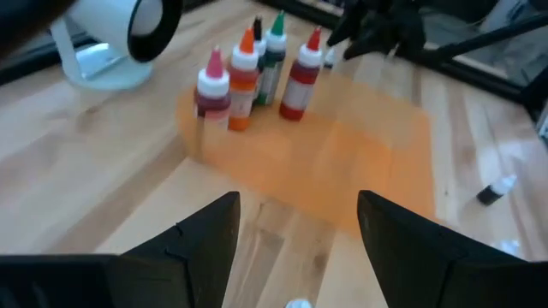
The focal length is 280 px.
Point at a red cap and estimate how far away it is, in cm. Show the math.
Pixel: (214, 69)
Opposite edges: (214, 48), (214, 77)
Size in pixels = 77 - 48 = 29 px
Real size ≈ 2.3 cm
Depth = focal length * real size / size in pixels = 280 * 2.3 / 29 = 22.2 cm
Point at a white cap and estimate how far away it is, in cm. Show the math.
Pixel: (211, 86)
Opposite edges: (198, 82), (229, 84)
Size in pixels = sqrt((229 - 198)^2 + (84 - 82)^2) = 31 px
Real size ≈ 2.6 cm
Depth = focal length * real size / size in pixels = 280 * 2.6 / 31 = 23.5 cm
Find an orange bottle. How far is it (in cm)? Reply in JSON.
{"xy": [242, 69], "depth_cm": 28.3}
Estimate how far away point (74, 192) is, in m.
0.241
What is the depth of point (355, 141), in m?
0.385
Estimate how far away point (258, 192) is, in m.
0.287
